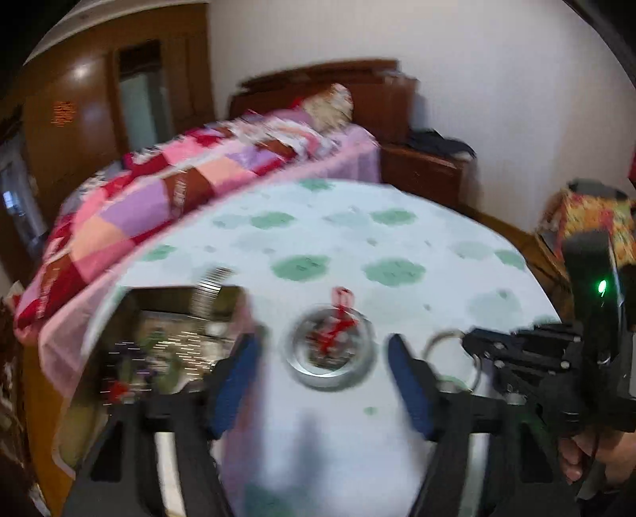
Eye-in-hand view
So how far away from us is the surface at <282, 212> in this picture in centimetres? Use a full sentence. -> The image puts the surface at <282, 212> at a depth of 37.8 cm.
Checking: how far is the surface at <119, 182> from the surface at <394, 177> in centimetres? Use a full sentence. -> The surface at <119, 182> and the surface at <394, 177> are 146.9 cm apart.
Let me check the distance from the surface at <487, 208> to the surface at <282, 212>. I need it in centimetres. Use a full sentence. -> The actual distance between the surface at <487, 208> and the surface at <282, 212> is close to 163.3 cm.
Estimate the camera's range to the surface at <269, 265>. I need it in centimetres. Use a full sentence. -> The camera sees the surface at <269, 265> at a depth of 29.1 cm.
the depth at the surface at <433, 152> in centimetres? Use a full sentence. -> In camera coordinates, the surface at <433, 152> has a depth of 119.7 cm.
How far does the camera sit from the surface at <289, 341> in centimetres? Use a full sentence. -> The distance from the camera to the surface at <289, 341> is 19.9 cm.
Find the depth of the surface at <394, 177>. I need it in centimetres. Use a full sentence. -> In camera coordinates, the surface at <394, 177> has a depth of 137.7 cm.
